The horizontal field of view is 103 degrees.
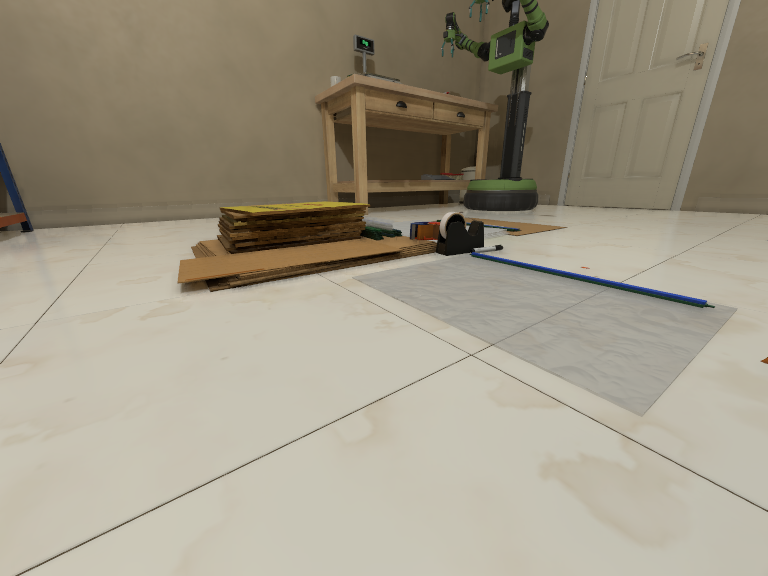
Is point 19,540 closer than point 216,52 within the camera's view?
Yes

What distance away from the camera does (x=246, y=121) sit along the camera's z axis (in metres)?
2.18

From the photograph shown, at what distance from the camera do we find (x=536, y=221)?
1761 millimetres

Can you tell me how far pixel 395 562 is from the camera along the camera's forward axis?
0.18 m

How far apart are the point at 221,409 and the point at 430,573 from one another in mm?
234

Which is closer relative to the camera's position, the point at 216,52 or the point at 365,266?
the point at 365,266

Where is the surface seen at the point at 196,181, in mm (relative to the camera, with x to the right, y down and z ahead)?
(-1296, -736, 2100)

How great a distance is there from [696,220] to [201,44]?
124.11 inches

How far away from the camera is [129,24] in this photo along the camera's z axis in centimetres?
173.2

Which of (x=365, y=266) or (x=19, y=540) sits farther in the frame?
(x=365, y=266)

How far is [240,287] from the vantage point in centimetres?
67.5

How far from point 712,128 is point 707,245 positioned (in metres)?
1.78

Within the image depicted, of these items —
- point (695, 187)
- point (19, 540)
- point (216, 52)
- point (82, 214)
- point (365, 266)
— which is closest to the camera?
point (19, 540)

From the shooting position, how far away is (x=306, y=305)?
1.864ft

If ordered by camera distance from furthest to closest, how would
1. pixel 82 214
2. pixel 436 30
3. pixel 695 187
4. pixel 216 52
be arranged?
1. pixel 436 30
2. pixel 695 187
3. pixel 216 52
4. pixel 82 214

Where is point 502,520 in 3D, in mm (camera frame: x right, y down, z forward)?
(78, 154, 201)

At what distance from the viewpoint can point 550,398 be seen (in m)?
0.32

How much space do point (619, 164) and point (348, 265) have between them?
283.3 cm

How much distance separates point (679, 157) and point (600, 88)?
84.7 centimetres

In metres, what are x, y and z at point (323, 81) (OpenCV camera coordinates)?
(-0.481, -1.642, 2.417)

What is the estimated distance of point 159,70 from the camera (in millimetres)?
1852

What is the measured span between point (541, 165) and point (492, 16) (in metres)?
1.64

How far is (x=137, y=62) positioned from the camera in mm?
1789
